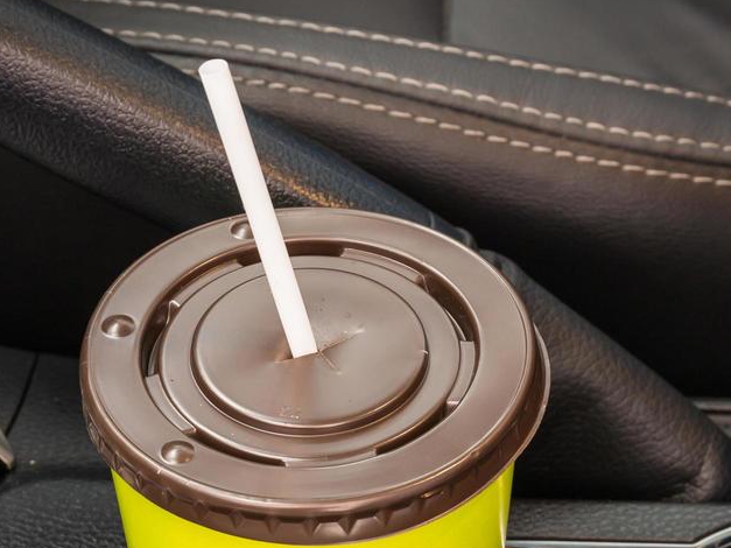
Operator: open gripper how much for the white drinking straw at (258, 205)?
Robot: 0.2 inches
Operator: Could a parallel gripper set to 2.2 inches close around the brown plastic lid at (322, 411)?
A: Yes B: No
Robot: B: No
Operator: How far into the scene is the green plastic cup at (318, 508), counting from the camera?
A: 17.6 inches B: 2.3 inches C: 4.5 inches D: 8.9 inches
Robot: A: 17.6 inches
